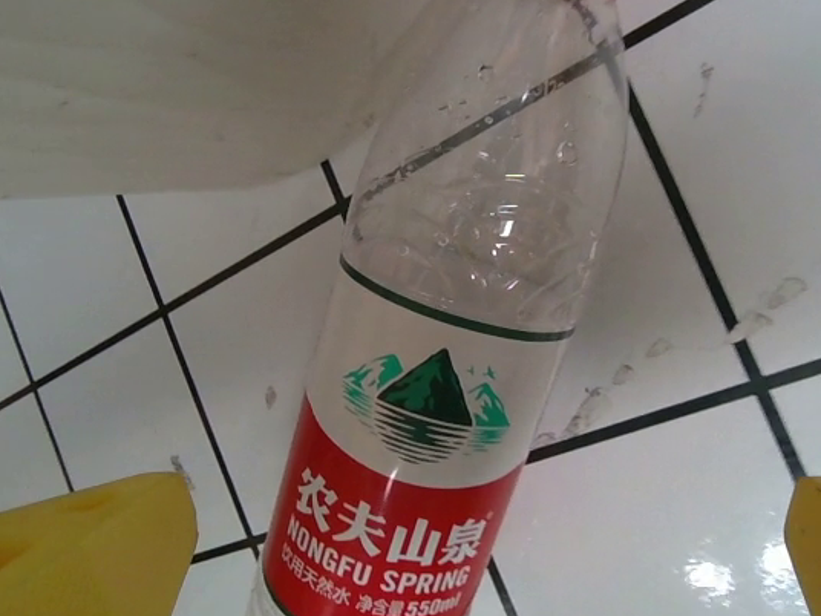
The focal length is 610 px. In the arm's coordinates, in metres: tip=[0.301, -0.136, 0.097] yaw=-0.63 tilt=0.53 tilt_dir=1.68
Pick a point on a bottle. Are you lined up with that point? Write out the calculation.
Bottle: pixel (454, 342)
Spot straight below the gripper: (602, 376)
Gap right in the image: about -0.020 m
Gap up in the image: about 0.019 m
Image right, in the arm's axes = (cos(yaw), sin(yaw)) = (cos(-0.63), sin(-0.63)) = (0.808, -0.589)
Image up, in the arm's axes = (-sin(yaw), cos(yaw)) = (0.589, 0.808)
Move = gap right * image right + gap up * image up = -0.020 * (0.808, -0.589) + 0.019 * (0.589, 0.808) = (-0.005, 0.027) m
Goal = tip + move = (0.301, -0.136) + (-0.005, 0.027) = (0.296, -0.109) m
Distance to move = sqrt((-0.005)^2 + 0.027^2) = 0.027 m
Lined up (within 0.02 m)? 0.027 >= 0.02, so no
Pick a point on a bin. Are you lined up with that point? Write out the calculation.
Bin: pixel (178, 36)
Spot straight below the gripper: (602, 376)
Gap right in the image: about -0.063 m
Gap up in the image: about 0.079 m
Image right, in the arm's axes = (cos(yaw), sin(yaw)) = (cos(-0.63), sin(-0.63)) = (0.808, -0.589)
Image up, in the arm's axes = (-sin(yaw), cos(yaw)) = (0.589, 0.808)
Move = gap right * image right + gap up * image up = -0.063 * (0.808, -0.589) + 0.079 * (0.589, 0.808) = (-0.004, 0.101) m
Goal = tip + move = (0.301, -0.136) + (-0.004, 0.101) = (0.297, -0.035) m
Distance to move = sqrt((-0.004)^2 + 0.101^2) = 0.101 m
Lined up (within 0.02 m)? 0.101 >= 0.02, so no
